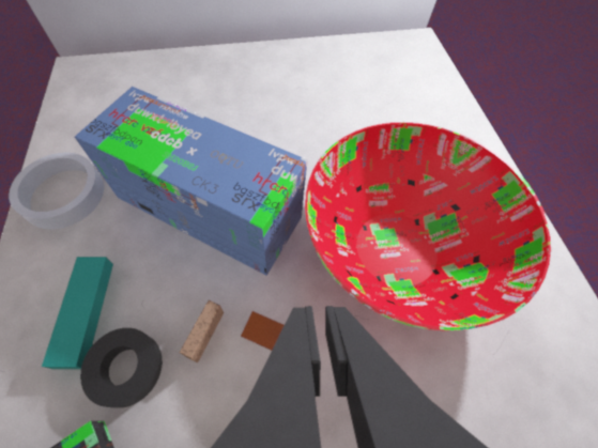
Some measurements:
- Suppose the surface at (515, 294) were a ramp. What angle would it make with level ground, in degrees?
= 69
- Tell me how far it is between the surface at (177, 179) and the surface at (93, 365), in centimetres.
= 17.9
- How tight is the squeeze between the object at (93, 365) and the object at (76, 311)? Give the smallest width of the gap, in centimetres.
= 0.5
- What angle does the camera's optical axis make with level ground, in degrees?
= 61
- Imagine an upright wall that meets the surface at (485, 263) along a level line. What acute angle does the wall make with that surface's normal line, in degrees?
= 49
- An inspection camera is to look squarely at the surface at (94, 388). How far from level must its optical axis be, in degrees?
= 90
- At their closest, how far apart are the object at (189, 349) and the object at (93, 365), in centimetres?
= 2.2
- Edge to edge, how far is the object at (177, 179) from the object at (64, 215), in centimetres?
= 2.0
